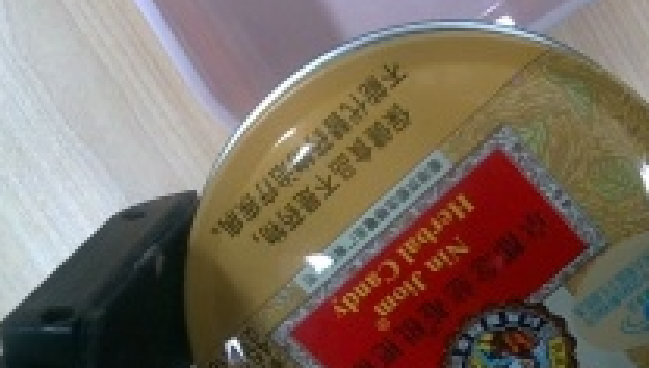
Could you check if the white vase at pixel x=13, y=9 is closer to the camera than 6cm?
I can't find the white vase in this picture.
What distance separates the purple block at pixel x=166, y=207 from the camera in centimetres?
This image doesn't seem to have a purple block in it.
